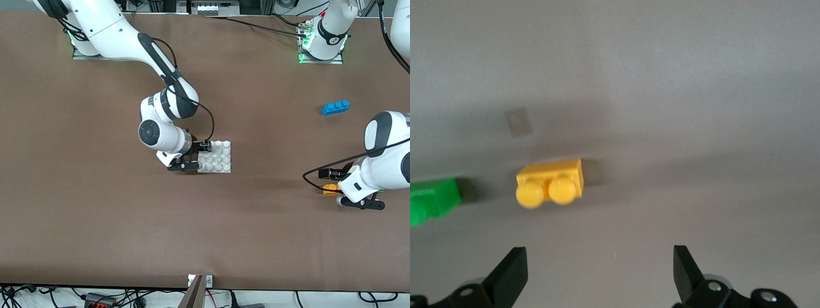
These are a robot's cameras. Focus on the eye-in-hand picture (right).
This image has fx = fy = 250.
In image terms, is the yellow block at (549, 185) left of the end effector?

Yes.

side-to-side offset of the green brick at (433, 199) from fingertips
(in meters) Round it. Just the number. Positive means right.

-0.18

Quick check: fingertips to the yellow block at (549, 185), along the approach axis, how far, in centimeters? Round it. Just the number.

9

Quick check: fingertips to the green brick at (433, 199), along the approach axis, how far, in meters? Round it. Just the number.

0.09

